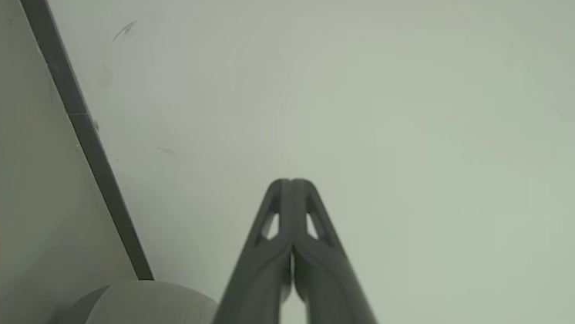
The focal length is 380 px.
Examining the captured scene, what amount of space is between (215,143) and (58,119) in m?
0.293

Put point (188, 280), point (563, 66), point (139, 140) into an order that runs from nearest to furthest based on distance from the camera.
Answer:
point (563, 66) < point (139, 140) < point (188, 280)

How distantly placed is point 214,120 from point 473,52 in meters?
0.517

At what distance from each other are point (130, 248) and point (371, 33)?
2.392 feet

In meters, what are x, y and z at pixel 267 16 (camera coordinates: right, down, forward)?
(-0.033, -0.257, 0.661)

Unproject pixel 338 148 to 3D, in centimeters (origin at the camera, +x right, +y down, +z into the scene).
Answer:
(11.0, -2.8, 78.3)

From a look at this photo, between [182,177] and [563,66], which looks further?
[182,177]

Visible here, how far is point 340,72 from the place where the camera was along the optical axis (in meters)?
0.712

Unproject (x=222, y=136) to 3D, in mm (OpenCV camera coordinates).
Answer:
(-131, -52, 767)

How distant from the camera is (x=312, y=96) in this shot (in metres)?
0.731

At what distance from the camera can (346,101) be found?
738 mm

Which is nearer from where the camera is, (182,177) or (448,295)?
(182,177)

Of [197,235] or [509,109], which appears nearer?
[509,109]

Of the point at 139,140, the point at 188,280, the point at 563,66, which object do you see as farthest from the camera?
the point at 188,280

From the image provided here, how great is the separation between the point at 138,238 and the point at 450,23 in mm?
814

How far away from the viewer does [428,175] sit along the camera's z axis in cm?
81.1

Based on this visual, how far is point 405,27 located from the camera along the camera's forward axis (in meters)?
0.675

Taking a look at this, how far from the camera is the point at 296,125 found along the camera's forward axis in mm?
759

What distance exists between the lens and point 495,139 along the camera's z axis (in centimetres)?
75.9

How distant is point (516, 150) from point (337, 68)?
402mm

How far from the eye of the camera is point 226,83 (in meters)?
0.716

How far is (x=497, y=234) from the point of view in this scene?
85.4cm

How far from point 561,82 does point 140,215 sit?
895mm
